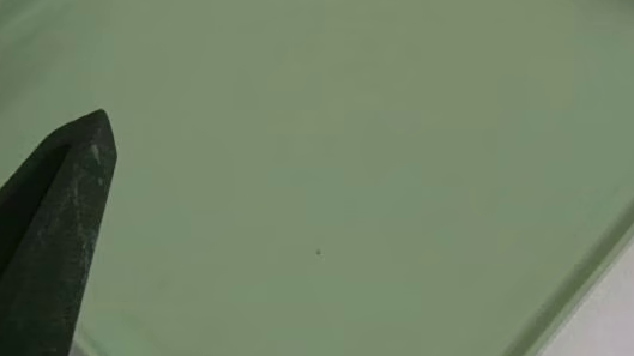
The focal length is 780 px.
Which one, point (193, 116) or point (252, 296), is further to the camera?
point (193, 116)

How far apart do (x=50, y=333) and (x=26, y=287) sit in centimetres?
1.1

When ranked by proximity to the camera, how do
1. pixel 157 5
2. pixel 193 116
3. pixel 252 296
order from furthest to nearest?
pixel 157 5
pixel 193 116
pixel 252 296

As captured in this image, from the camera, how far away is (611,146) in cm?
32.5

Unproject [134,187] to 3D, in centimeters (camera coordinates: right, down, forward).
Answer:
(-7.4, 0.4, 32.0)

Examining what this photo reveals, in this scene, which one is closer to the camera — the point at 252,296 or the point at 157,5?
the point at 252,296

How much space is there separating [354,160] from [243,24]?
83 mm

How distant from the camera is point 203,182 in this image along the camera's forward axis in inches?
12.62

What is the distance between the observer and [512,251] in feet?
1.011

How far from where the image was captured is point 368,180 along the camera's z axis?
32.0 cm

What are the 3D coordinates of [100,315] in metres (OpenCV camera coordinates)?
(-0.083, 0.053, 0.299)

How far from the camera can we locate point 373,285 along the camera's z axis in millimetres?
303

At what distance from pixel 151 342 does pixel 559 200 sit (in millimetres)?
172

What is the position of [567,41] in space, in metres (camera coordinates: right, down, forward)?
(0.114, -0.062, 0.346)

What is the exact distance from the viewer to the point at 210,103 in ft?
1.099

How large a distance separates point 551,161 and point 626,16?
0.281 ft

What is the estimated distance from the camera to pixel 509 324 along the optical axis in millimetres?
296

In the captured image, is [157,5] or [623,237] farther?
[157,5]

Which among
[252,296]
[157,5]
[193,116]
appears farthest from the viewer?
[157,5]

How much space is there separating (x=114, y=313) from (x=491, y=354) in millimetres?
145

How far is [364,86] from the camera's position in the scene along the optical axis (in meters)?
0.338

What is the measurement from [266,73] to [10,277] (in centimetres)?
26.0

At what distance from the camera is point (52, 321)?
0.097 m
